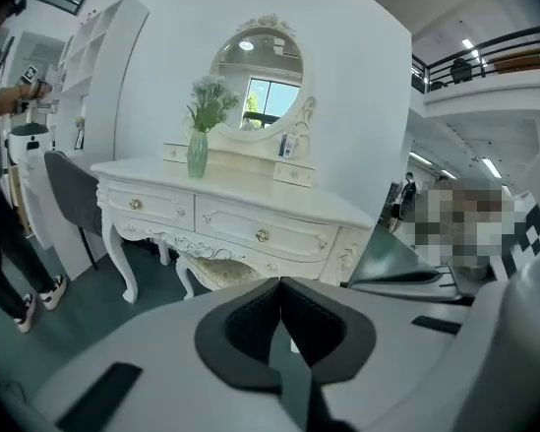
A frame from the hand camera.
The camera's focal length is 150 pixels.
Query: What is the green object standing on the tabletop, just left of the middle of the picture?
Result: A vase holding flowers
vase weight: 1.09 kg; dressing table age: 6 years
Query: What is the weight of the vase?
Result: The vase weighs 1.09 kg.
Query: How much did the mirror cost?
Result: I can't tell the mirror's price from the photo.
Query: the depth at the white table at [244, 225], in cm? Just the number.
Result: 39.5
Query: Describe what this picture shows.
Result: A wide-angle view over a gripper shows an ornate white dressing table with an oval mirror and a vase of flowers, with a chair and part of a person to the left and a railed upper level at the upper right.
